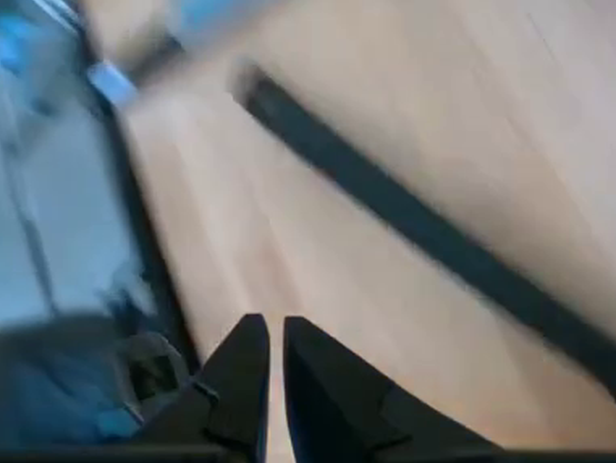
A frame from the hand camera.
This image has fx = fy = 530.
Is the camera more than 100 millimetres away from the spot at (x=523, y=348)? Yes.
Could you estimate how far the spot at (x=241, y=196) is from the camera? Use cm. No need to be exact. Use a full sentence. From where the picture was taken, the spot at (x=241, y=196) is about 32 centimetres away.
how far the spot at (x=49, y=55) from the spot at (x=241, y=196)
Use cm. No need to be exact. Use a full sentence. Between the spot at (x=49, y=55) and the spot at (x=241, y=196), the distance is 27 centimetres.
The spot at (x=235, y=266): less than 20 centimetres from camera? No.
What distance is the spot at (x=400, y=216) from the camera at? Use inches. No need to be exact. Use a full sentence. The spot at (x=400, y=216) lies at roughly 10 inches from the camera.
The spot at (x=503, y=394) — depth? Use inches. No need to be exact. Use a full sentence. The spot at (x=503, y=394) has a depth from the camera of 9 inches.
